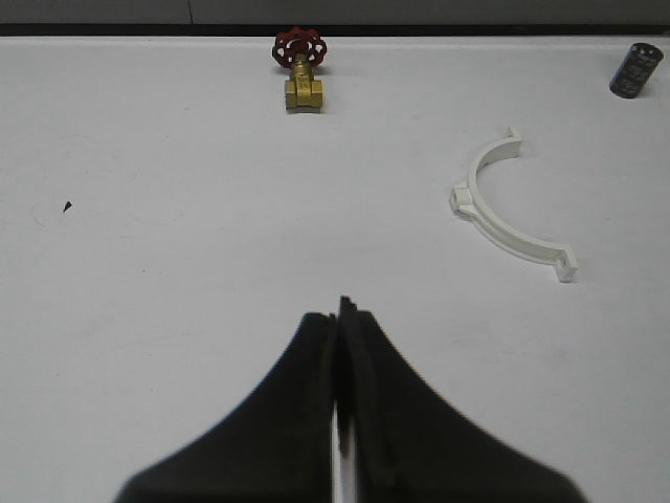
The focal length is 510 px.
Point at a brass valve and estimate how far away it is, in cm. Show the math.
Pixel: (298, 49)
Edges: (299, 28), (299, 106)
Size in pixels = 106 - 28 = 78 px
True size ≈ 7.2 cm
Depth = focal length * true size / size in pixels = 510 * 7.2 / 78 = 47.1 cm
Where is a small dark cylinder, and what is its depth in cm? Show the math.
Pixel: (643, 57)
Edges: (623, 62), (647, 78)
Size in pixels = sqrt((647 - 623)^2 + (78 - 62)^2) = 29 px
True size ≈ 2.8 cm
Depth = focal length * true size / size in pixels = 510 * 2.8 / 29 = 49.2 cm
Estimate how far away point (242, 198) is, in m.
0.412
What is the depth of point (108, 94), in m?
0.478
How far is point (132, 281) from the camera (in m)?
0.360
